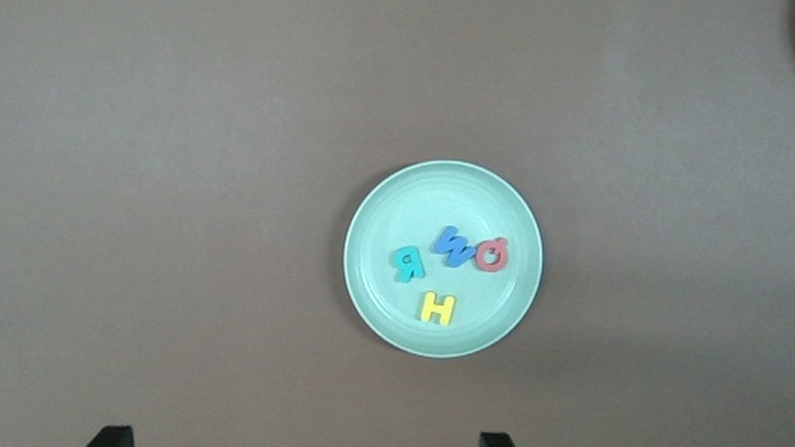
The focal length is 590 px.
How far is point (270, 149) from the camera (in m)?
0.61
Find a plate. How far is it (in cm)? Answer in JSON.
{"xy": [441, 249], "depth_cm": 60.5}
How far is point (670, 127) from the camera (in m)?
0.60
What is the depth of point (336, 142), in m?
0.61
